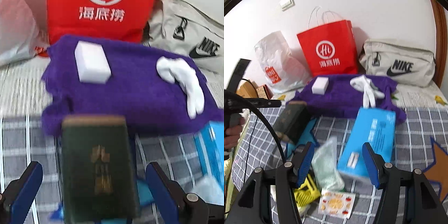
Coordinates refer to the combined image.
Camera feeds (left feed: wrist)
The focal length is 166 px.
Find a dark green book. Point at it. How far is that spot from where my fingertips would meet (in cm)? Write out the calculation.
Where the fingertips would meet: at (93, 163), depth ≈ 13.1 cm
Dark green book: at (98, 168), depth ≈ 16.5 cm
Forward = object depth - fingertip depth = 16.5 - 13.1 = 3.4 cm
Right of the fingertips ≈ 0.5 cm
Down from the fingertips ≈ 1.4 cm
Distance = √(forward² + right² + down²) = √(3.4² + 0.5² + 1.4²) = 3.7 cm
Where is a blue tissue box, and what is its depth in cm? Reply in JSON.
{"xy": [223, 163], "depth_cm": 19.5}
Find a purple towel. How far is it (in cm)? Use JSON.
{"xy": [124, 98], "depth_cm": 29.1}
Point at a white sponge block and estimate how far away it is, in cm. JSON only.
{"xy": [93, 66], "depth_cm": 27.4}
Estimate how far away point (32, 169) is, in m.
0.10
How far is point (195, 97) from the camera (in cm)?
28.1
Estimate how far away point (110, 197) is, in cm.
15.1
